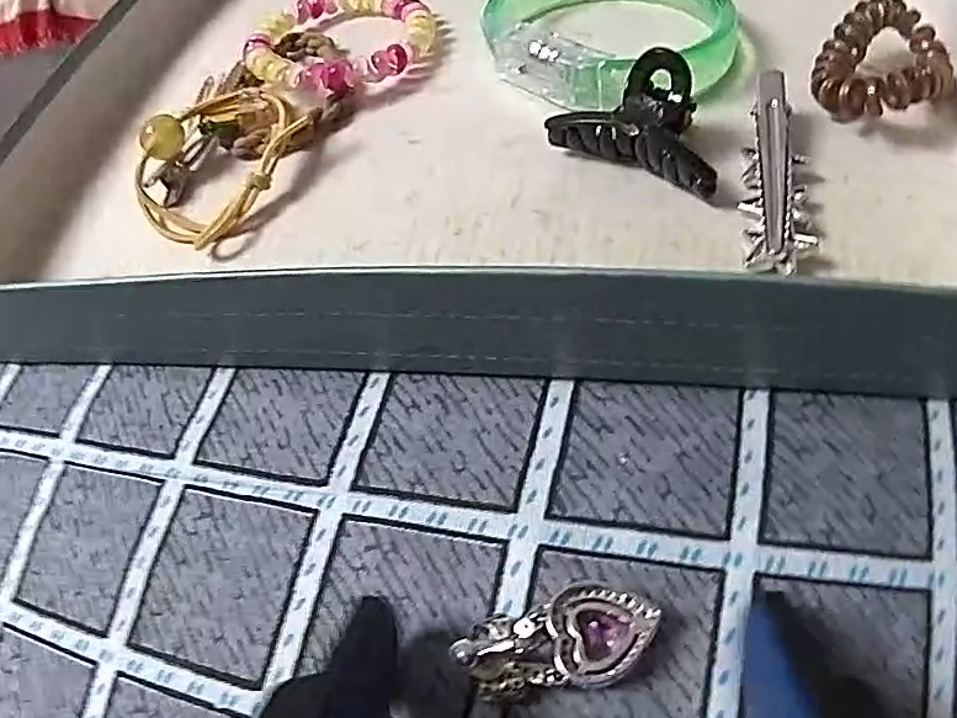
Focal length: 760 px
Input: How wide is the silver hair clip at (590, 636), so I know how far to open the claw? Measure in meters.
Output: 0.015 m
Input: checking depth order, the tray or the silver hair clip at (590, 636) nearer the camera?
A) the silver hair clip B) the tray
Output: A)
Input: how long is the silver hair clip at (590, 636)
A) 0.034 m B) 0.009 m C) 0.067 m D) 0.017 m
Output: A)
